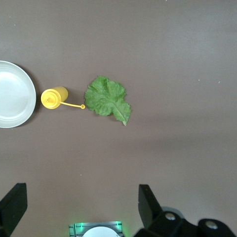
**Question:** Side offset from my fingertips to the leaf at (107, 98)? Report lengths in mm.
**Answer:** 46 right

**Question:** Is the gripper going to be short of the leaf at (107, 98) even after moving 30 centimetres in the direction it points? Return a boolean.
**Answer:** True

